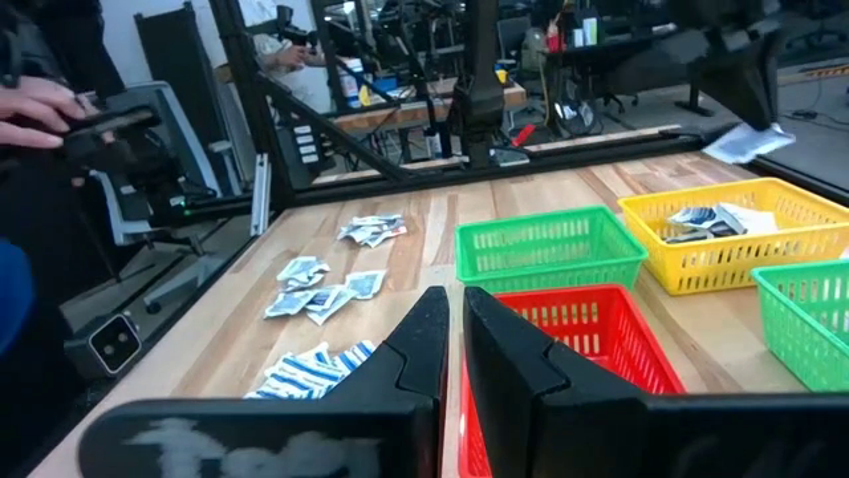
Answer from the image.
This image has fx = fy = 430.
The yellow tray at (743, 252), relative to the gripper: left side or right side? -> Right.
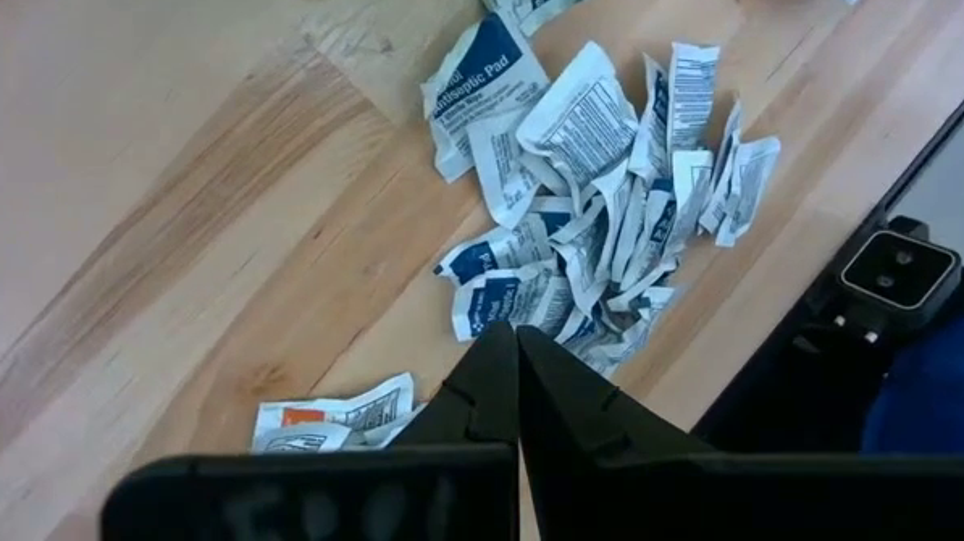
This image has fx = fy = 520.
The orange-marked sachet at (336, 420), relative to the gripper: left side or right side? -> Left.
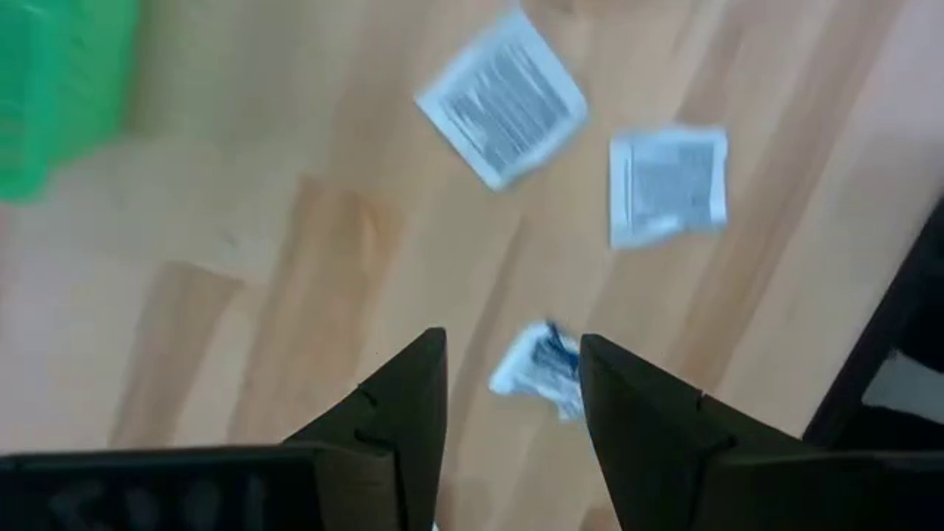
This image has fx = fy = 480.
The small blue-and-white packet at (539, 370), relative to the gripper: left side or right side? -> Right.
